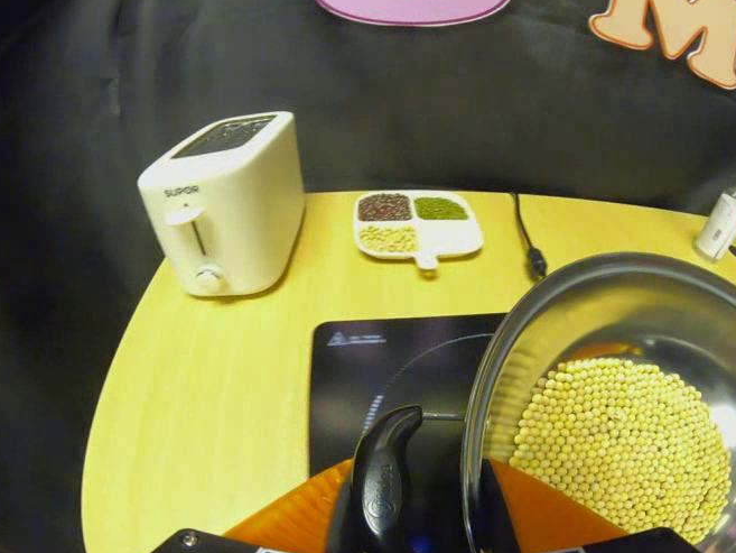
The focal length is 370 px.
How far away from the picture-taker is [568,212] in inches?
18.94

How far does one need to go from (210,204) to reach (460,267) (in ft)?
0.88

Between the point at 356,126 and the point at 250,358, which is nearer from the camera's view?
the point at 250,358

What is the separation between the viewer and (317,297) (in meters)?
0.36

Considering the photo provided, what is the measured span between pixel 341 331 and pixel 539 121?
1.475ft

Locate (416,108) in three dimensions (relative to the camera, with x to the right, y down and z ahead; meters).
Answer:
(0.058, -0.271, 0.452)

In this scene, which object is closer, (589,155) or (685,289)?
(685,289)

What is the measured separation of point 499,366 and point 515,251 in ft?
0.99

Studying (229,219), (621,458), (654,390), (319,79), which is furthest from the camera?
(319,79)

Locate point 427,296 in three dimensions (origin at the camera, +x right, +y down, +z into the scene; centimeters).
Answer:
(5.9, 2.3, 35.2)

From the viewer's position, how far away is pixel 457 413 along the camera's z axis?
19.5 centimetres

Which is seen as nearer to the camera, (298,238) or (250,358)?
(250,358)

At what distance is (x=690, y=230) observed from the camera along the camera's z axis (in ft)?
1.52

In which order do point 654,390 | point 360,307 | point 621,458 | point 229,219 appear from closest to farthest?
point 621,458 < point 654,390 < point 229,219 < point 360,307

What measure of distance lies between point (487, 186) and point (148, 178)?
1.577 ft

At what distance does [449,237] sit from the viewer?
0.41 metres

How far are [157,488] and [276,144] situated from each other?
0.36 metres

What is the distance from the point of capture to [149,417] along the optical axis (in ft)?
0.84

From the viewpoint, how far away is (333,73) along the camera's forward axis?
1.360 feet

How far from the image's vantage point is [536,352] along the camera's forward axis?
17.5 centimetres

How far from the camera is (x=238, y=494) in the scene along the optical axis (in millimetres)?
206

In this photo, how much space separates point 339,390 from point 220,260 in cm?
19.1

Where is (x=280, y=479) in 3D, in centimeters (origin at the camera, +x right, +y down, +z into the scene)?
(-7.0, 16.3, 21.7)
